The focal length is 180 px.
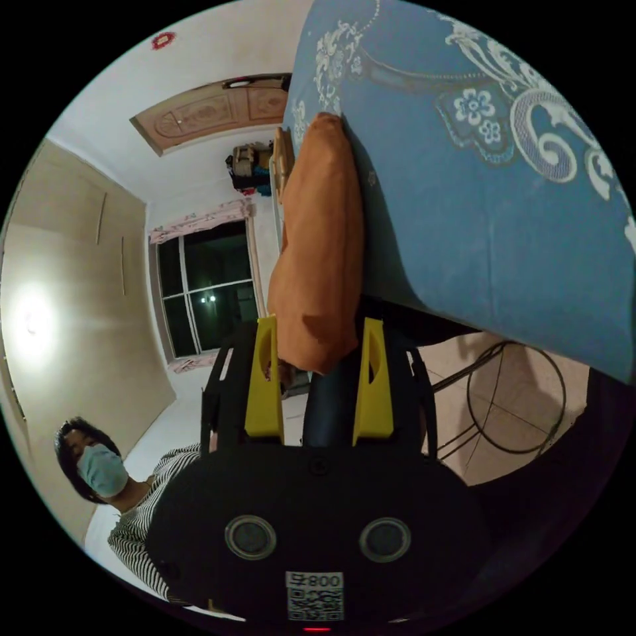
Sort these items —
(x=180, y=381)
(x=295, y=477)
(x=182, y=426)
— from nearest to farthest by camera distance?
1. (x=295, y=477)
2. (x=182, y=426)
3. (x=180, y=381)

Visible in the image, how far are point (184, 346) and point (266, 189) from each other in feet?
12.257

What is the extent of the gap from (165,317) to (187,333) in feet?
2.197

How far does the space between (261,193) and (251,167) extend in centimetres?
72.5

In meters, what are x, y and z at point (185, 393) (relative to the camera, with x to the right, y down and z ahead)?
(-2.995, 1.558, 3.364)

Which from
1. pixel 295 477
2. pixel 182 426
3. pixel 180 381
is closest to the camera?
pixel 295 477

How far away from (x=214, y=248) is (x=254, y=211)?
3.665ft

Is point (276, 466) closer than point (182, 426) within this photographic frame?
Yes

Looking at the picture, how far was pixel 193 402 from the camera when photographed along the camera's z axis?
10.466ft

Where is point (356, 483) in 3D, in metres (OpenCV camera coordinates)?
(0.010, 0.045, 0.040)

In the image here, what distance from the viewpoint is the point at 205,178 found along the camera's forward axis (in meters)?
2.527

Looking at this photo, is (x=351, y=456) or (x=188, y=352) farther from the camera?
(x=188, y=352)

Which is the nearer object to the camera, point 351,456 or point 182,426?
point 351,456

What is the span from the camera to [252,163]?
2.198 meters

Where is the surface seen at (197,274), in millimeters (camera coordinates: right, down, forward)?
(-2590, -1050, 3390)

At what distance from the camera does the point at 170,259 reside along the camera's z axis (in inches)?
124.03

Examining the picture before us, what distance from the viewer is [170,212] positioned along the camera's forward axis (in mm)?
2666

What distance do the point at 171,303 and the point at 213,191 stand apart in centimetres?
255.0

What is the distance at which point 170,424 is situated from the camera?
2439 mm

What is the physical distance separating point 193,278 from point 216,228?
3.879ft

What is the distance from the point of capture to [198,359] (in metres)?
3.408

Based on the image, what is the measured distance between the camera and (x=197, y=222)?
111.58 inches

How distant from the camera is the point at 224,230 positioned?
327.8 cm
